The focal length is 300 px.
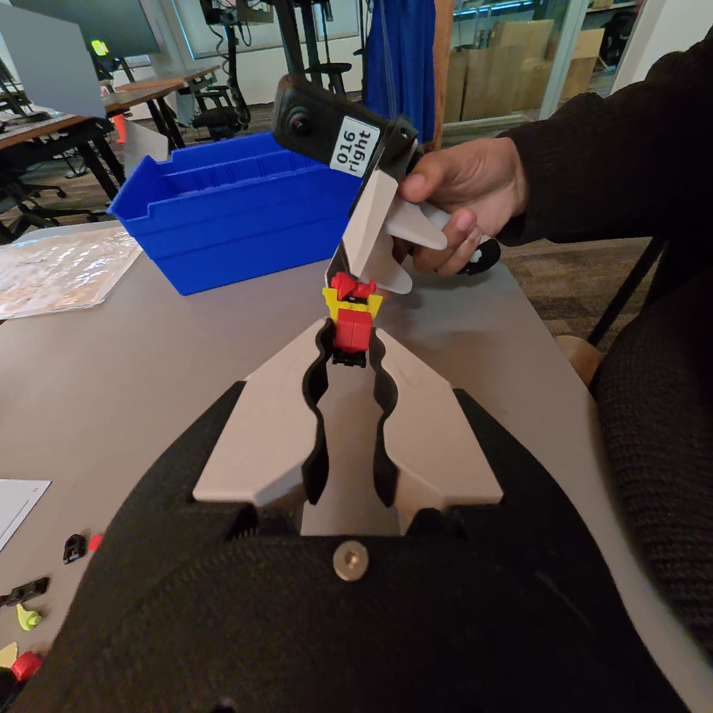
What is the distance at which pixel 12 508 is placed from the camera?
197 mm

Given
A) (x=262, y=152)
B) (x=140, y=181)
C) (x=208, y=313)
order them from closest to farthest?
(x=208, y=313)
(x=140, y=181)
(x=262, y=152)

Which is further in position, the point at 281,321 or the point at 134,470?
the point at 281,321

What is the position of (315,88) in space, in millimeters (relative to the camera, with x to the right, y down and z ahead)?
(-29, -192, 214)

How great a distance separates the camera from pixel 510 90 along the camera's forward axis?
10.966ft

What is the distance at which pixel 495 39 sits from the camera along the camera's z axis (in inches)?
132.03

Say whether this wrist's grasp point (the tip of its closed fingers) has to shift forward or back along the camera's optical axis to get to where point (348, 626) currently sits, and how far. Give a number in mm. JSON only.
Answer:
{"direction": "back", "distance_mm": 110}

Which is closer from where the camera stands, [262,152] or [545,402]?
[545,402]

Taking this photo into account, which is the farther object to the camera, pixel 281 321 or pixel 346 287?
pixel 281 321

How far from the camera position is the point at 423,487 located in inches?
2.60

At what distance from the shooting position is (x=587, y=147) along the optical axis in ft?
0.74

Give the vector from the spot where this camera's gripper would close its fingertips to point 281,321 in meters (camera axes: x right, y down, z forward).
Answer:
(-0.076, -0.020, 0.148)

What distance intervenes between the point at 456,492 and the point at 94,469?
25.7cm

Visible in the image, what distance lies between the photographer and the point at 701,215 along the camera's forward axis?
0.26 m

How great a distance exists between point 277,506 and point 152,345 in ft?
0.98

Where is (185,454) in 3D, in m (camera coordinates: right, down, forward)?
(-0.042, 0.024, 0.073)

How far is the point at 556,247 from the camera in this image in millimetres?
1649

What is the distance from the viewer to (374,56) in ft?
4.28

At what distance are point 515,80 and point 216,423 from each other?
15.674 ft

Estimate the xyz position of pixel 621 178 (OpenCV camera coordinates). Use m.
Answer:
(0.205, -0.138, 0.232)

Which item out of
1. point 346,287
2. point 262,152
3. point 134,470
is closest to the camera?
point 346,287

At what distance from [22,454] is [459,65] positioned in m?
4.56

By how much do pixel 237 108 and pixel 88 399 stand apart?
3.53 metres

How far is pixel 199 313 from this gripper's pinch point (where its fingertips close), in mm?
242

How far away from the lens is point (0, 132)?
1.59 meters

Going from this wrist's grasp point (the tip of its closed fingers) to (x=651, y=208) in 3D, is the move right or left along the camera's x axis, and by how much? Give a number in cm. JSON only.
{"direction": "right", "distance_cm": 24.1}

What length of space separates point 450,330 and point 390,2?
1729mm
